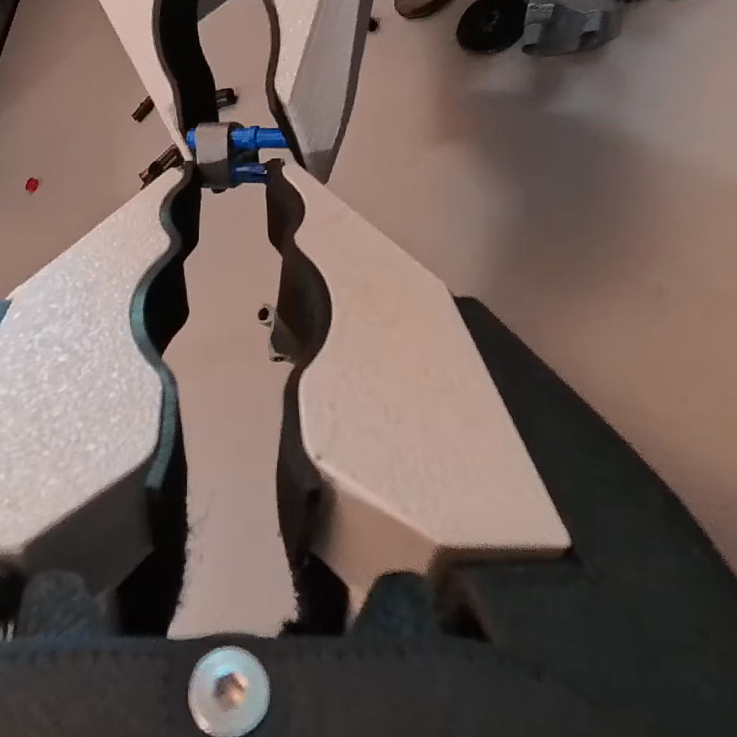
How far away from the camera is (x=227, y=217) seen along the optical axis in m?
0.260

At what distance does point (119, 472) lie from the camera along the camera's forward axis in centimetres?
6.9

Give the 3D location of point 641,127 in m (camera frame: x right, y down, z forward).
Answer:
(0.074, -0.070, 0.193)

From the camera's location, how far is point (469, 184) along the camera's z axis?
0.214 m

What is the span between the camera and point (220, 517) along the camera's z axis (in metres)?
0.236

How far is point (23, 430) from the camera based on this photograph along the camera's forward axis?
7.1 cm

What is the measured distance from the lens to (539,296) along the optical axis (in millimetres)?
199

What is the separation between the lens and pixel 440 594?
0.070 m

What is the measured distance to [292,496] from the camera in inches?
3.16

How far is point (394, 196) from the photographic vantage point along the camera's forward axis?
0.226 metres

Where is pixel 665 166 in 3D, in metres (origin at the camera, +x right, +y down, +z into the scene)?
(0.077, -0.057, 0.189)

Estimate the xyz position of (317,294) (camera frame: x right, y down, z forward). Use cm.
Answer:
(-0.8, -1.1, 9.6)
